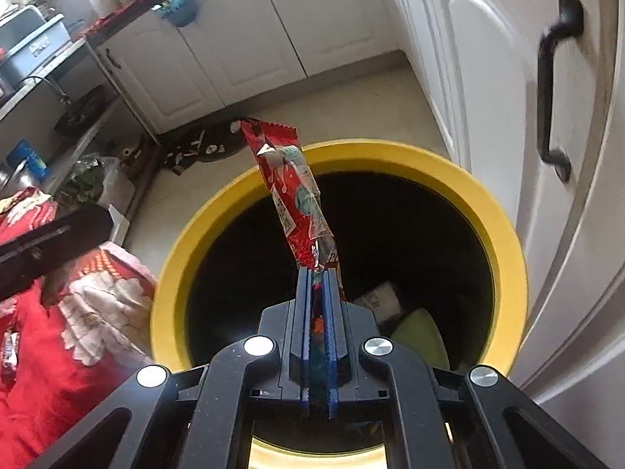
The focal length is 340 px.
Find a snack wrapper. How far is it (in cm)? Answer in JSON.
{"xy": [274, 143], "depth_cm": 16.8}
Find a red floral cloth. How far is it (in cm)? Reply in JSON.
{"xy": [85, 342], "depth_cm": 19.8}
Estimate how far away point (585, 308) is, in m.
0.17
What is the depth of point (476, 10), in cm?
26.9
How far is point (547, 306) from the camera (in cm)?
25.4
